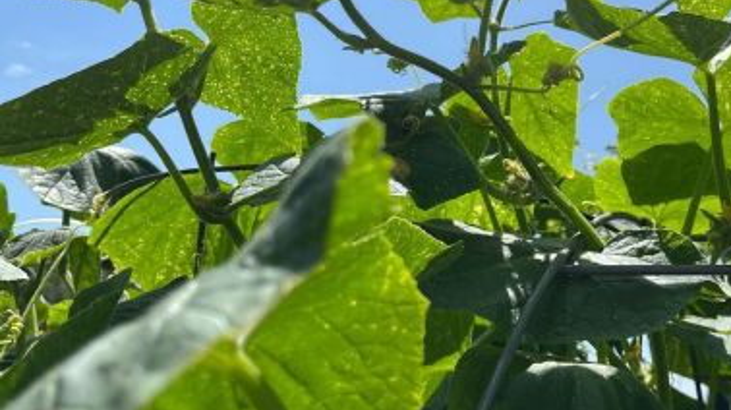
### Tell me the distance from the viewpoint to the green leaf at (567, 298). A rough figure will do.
1.2 meters.

